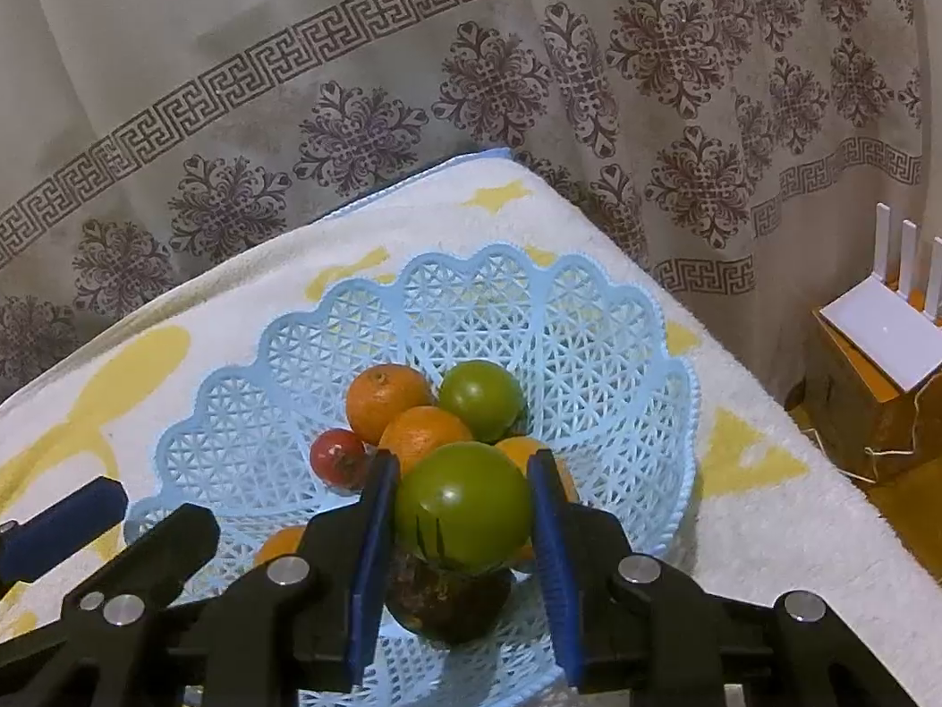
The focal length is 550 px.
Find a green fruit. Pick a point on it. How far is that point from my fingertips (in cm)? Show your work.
Where the fingertips would meet: pixel (462, 482), depth ≈ 12.9 cm
Green fruit: pixel (476, 391), depth ≈ 21.4 cm
Forward = object depth - fingertip depth = 21.4 - 12.9 = 8.5 cm
Right of the fingertips ≈ 0.6 cm
Down from the fingertips ≈ -1.3 cm
Straight-line distance = √(forward² + right² + down²) = √(8.5² + 0.6² + (-1.3)²) = 8.6 cm
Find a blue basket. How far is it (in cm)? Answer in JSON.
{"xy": [606, 391], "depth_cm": 20.1}
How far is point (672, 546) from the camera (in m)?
0.164
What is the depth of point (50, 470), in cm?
35.6
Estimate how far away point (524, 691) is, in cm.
10.1
